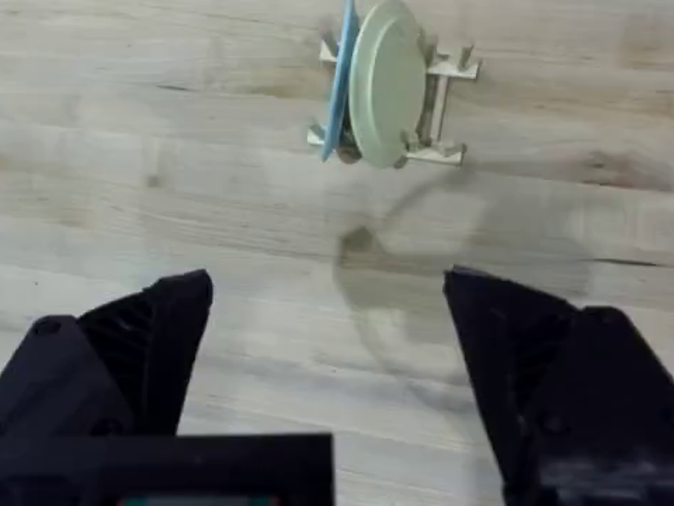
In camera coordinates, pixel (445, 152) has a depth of 0.41 m.
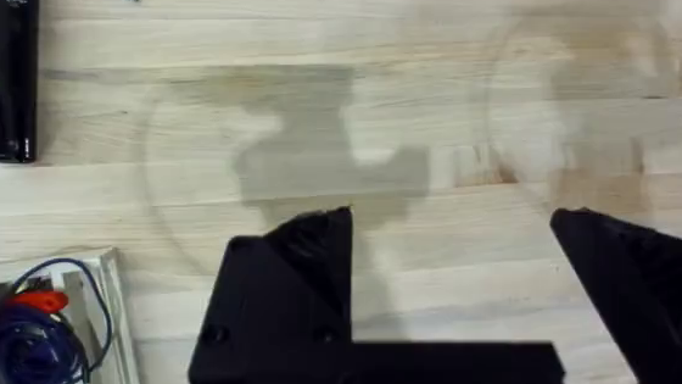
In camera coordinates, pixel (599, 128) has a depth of 0.51 m.
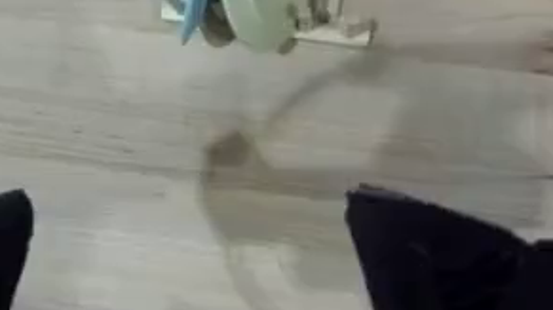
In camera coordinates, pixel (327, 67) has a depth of 0.44 m.
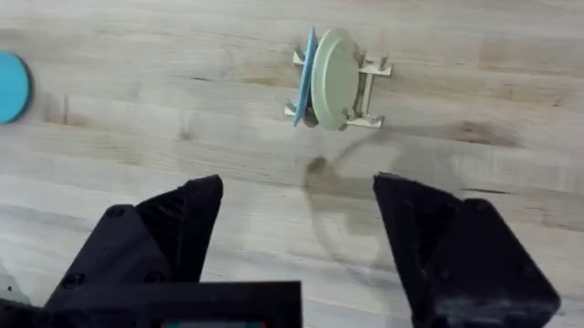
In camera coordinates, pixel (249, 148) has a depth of 0.46 m.
